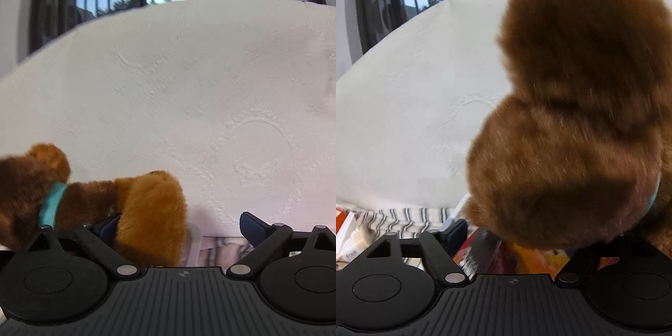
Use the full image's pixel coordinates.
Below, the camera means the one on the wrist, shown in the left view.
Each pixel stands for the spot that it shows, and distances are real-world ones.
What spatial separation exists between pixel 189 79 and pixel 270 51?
0.465ft

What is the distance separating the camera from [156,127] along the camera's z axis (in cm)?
31.9

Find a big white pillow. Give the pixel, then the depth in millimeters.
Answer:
(191, 103), 292 millimeters

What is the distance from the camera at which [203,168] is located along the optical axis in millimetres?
309

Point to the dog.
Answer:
(80,204)

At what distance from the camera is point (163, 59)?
0.956 feet

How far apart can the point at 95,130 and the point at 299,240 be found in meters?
0.373

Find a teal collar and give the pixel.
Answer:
(52, 206)

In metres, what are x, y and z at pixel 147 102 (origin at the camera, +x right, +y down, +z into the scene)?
(-0.037, -0.112, 0.316)

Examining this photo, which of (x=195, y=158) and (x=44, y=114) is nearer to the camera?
(x=195, y=158)

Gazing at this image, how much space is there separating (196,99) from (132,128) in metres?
0.124

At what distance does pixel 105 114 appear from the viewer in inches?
13.66

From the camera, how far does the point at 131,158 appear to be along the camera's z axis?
349mm

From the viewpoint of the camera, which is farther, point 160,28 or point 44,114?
point 44,114

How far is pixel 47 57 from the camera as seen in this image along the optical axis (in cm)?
37.9

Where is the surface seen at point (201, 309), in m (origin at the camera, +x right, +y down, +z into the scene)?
(0.008, 0.037, 0.040)

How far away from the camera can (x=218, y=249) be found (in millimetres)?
329

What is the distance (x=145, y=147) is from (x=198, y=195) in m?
0.123

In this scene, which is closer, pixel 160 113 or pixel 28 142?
pixel 160 113

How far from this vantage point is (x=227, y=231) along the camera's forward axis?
328 mm
